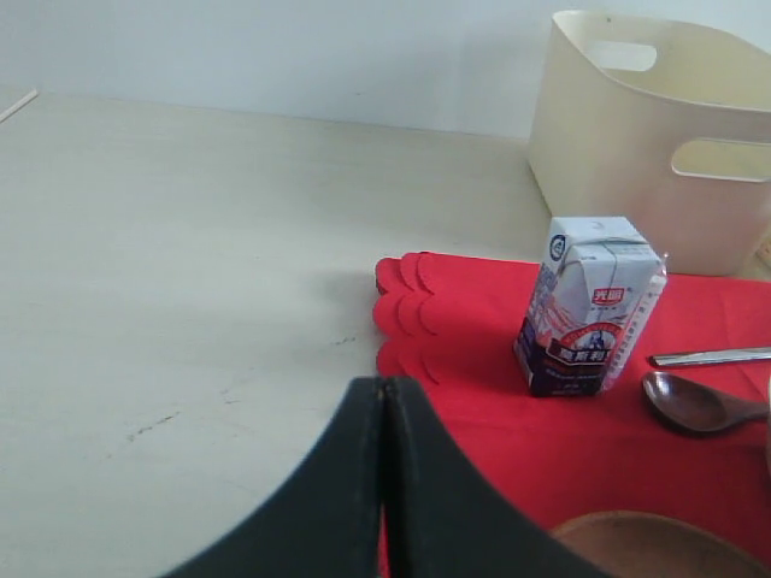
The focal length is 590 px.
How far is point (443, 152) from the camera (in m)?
0.637
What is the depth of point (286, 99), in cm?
66.9
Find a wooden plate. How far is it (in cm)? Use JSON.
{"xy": [633, 544], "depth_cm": 27.6}
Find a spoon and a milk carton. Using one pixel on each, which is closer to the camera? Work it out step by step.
Spoon: pixel (696, 408), depth: about 34.8 cm
Milk carton: pixel (600, 282), depth: about 29.5 cm
Comparison: 29.5 < 34.8
Answer: milk carton
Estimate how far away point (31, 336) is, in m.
0.370
